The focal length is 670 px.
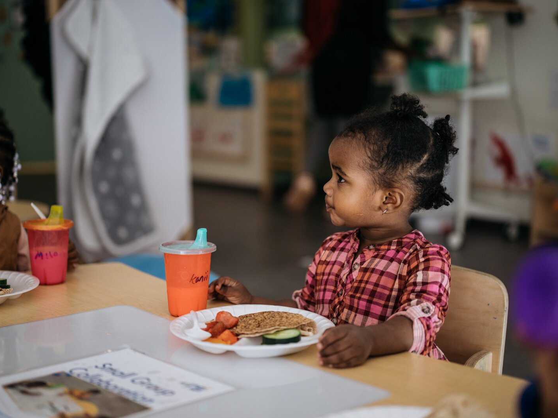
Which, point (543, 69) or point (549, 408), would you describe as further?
point (543, 69)

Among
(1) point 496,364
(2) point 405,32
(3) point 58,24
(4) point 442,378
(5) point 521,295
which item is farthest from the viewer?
(2) point 405,32

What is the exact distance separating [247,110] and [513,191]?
2.78 m

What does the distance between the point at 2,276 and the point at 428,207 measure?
84 cm

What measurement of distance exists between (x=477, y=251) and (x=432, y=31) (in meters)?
3.10

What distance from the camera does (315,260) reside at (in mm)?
1380

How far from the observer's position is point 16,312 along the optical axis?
110 cm

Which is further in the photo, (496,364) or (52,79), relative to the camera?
(52,79)

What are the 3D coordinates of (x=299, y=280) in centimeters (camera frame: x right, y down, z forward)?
(11, 38, 351)

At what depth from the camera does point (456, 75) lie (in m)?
4.23

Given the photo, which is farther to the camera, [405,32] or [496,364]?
[405,32]

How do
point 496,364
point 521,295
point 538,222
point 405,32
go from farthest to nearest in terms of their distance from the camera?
point 405,32, point 538,222, point 496,364, point 521,295

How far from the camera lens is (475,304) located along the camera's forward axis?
3.93 ft

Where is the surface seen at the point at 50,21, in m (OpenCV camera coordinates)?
(-0.94, -0.77, 2.73)

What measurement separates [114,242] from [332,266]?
1.87m

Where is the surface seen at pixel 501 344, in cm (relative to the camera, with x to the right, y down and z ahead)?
(39, 24, 117)

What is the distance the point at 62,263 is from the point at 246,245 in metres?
3.07

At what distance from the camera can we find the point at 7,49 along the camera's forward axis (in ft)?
24.2

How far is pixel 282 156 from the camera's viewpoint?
21.2ft

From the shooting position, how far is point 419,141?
48.8 inches

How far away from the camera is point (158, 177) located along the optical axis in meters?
3.07

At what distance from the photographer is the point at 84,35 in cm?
275

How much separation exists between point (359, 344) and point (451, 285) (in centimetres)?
42
